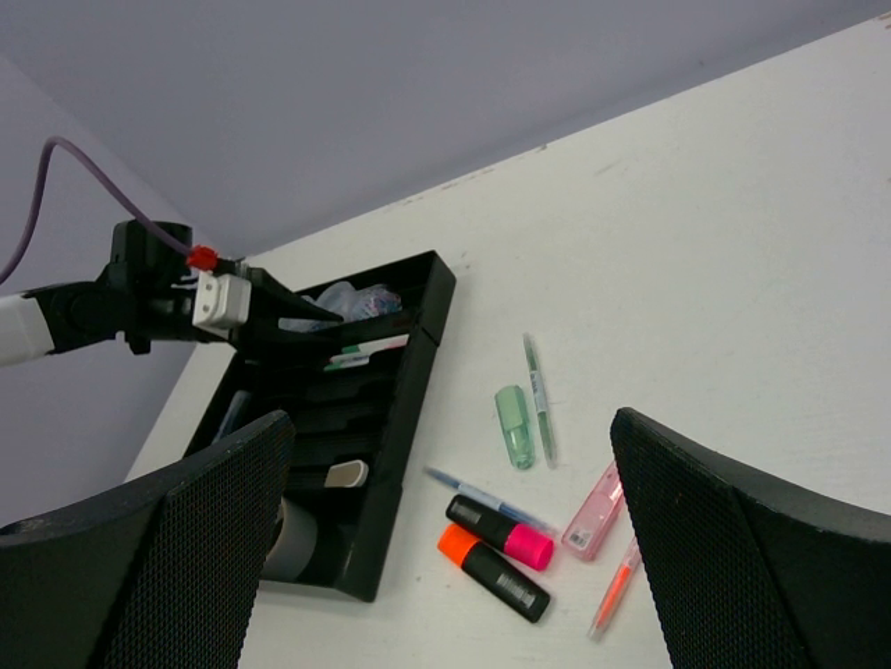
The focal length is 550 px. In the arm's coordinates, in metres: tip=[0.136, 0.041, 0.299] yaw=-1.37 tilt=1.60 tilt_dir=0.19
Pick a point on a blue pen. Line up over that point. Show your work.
Blue pen: pixel (475, 494)
Going straight down, the gripper lands at: (701, 640)
Gap right in the picture ≈ -0.155 m
Gap up in the picture ≈ 0.135 m
Picture right, in the arm's axes = (cos(yaw), sin(yaw)) = (cos(-1.37), sin(-1.37)) = (0.199, -0.980)
Picture up, in the arm's axes = (-sin(yaw), cos(yaw)) = (0.980, 0.199)
Move = gap right × picture right + gap up × picture up = -0.155 × (0.199, -0.980) + 0.135 × (0.980, 0.199) = (0.101, 0.179) m
Target = tip + move = (0.136, 0.041) + (0.101, 0.179) = (0.237, 0.220) m
Length of the move = √(0.101² + 0.179²) = 0.206 m
Lined up before moving (within 0.02 m)? 0.206 ≥ 0.02, so no
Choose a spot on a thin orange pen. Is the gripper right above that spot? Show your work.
Thin orange pen: pixel (607, 606)
Going straight down, the gripper lands at: (701, 640)
Gap right in the picture ≈ -0.055 m
Gap up in the picture ≈ 0.026 m
Picture right, in the arm's axes = (cos(yaw), sin(yaw)) = (cos(-1.37), sin(-1.37)) = (0.199, -0.980)
Picture up, in the arm's axes = (-sin(yaw), cos(yaw)) = (0.980, 0.199)
Move = gap right × picture right + gap up × picture up = -0.055 × (0.199, -0.980) + 0.026 × (0.980, 0.199) = (0.015, 0.059) m
Target = tip + move = (0.136, 0.041) + (0.015, 0.059) = (0.151, 0.100) m
Length of the move = √(0.015² + 0.059²) = 0.061 m
Lined up (within 0.02 m)? 0.061 ≥ 0.02, so no
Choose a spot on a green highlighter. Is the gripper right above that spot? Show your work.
Green highlighter: pixel (508, 397)
Going straight down, the gripper lands at: (701, 640)
Gap right in the picture ≈ -0.113 m
Gap up in the picture ≈ 0.220 m
Picture right, in the arm's axes = (cos(yaw), sin(yaw)) = (cos(-1.37), sin(-1.37)) = (0.199, -0.980)
Picture up, in the arm's axes = (-sin(yaw), cos(yaw)) = (0.980, 0.199)
Move = gap right × picture right + gap up × picture up = -0.113 × (0.199, -0.980) + 0.220 × (0.980, 0.199) = (0.193, 0.155) m
Target = tip + move = (0.136, 0.041) + (0.193, 0.155) = (0.329, 0.196) m
Length of the move = √(0.193² + 0.155²) = 0.248 m
Lined up (within 0.02 m)? 0.248 ≥ 0.02, so no
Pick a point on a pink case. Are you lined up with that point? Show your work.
Pink case: pixel (586, 533)
Going straight down, the gripper lands at: (701, 640)
Gap right in the picture ≈ -0.058 m
Gap up in the picture ≈ 0.076 m
Picture right, in the arm's axes = (cos(yaw), sin(yaw)) = (cos(-1.37), sin(-1.37)) = (0.199, -0.980)
Picture up, in the arm's axes = (-sin(yaw), cos(yaw)) = (0.980, 0.199)
Move = gap right × picture right + gap up × picture up = -0.058 × (0.199, -0.980) + 0.076 × (0.980, 0.199) = (0.063, 0.072) m
Target = tip + move = (0.136, 0.041) + (0.063, 0.072) = (0.199, 0.113) m
Length of the move = √(0.063² + 0.072²) = 0.096 m
Lined up (within 0.02 m)? 0.096 ≥ 0.02, so no
